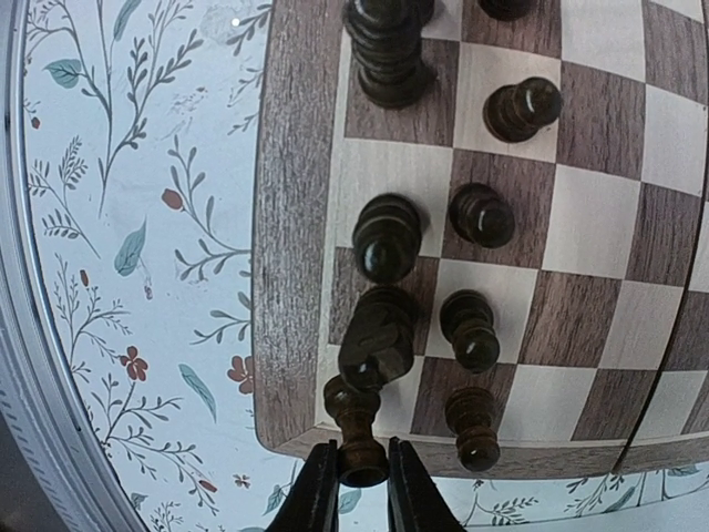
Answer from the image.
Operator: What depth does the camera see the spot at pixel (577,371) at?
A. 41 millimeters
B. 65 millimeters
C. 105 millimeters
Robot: C. 105 millimeters
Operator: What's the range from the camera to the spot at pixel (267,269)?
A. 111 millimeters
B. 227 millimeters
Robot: A. 111 millimeters
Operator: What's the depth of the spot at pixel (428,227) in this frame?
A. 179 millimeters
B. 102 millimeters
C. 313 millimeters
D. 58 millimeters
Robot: B. 102 millimeters
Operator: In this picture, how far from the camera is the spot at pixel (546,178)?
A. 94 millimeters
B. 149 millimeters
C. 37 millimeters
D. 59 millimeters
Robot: A. 94 millimeters
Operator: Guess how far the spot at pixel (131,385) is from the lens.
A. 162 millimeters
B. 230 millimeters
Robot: A. 162 millimeters
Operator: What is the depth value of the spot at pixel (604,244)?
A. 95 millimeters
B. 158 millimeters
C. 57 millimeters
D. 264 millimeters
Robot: A. 95 millimeters
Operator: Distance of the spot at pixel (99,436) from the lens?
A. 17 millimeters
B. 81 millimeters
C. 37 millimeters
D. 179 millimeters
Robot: D. 179 millimeters
